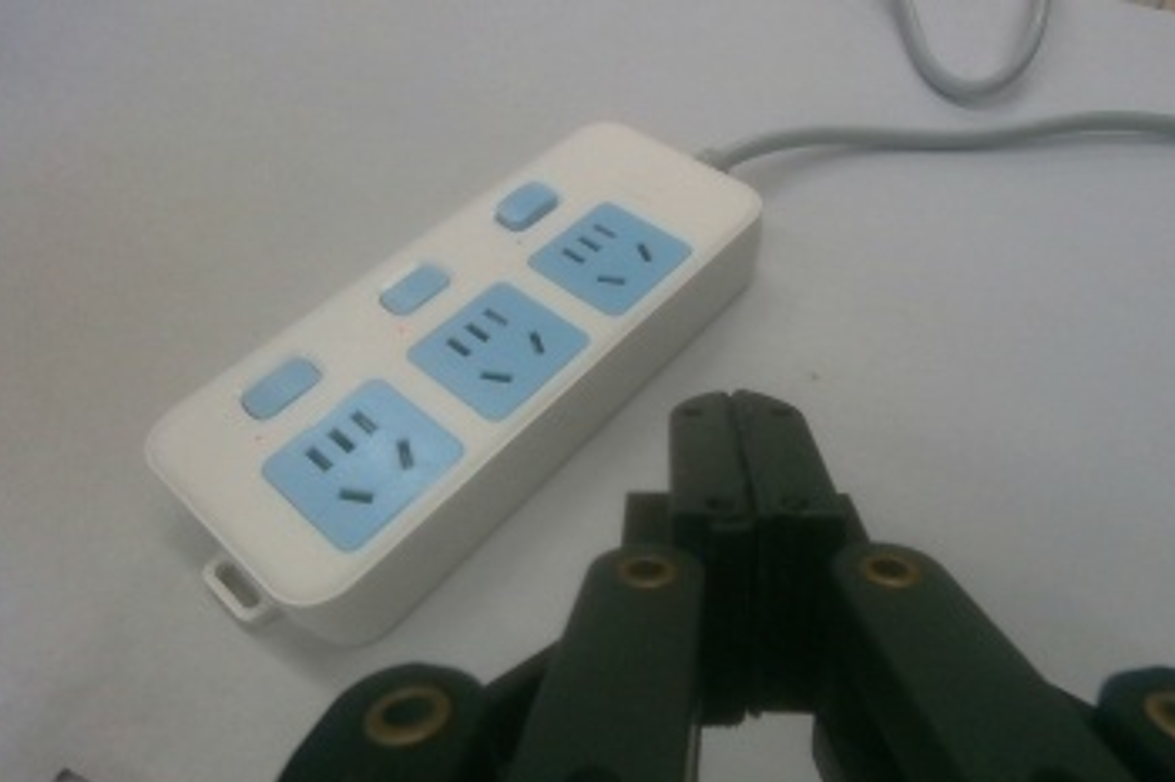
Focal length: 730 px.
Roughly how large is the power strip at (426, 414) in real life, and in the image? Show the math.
Physical size: about 17.7 cm
Edges: (207, 569), (751, 188)
Apparent size = sqrt((751 - 207)^2 + (569 - 188)^2) = 664 px
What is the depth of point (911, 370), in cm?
21.6
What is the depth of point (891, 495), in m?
0.192
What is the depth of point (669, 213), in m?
0.211
